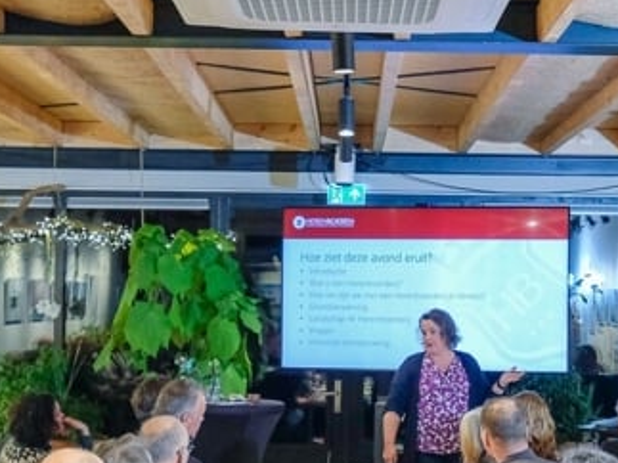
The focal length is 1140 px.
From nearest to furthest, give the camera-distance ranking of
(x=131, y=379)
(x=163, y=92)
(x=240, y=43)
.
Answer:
(x=240, y=43), (x=163, y=92), (x=131, y=379)

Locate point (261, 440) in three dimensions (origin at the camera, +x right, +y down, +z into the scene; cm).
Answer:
(-29, 129, 697)

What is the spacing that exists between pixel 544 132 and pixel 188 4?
17.5 ft

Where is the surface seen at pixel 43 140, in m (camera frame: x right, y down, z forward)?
(-1.85, -0.63, 8.16)

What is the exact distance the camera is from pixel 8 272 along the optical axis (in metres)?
8.73

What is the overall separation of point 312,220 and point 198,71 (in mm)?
2184

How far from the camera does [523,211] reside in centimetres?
817

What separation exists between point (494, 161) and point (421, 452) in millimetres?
2706

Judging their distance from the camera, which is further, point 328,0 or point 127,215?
point 127,215

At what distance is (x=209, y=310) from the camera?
26.3 ft

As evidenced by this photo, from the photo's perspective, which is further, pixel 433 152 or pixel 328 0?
pixel 433 152

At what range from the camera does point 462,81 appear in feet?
21.4

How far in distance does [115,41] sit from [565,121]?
370cm

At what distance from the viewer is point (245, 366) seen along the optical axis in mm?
7948

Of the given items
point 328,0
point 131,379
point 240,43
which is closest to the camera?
point 328,0

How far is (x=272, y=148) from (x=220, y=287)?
1220 millimetres

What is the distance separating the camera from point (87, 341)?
27.4 feet

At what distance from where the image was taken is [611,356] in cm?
845

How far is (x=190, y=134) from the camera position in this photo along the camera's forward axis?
8.26 metres

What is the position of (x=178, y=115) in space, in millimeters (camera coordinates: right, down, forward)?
(-835, -747, 7525)

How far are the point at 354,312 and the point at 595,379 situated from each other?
1.90m

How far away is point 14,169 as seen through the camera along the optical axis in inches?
340
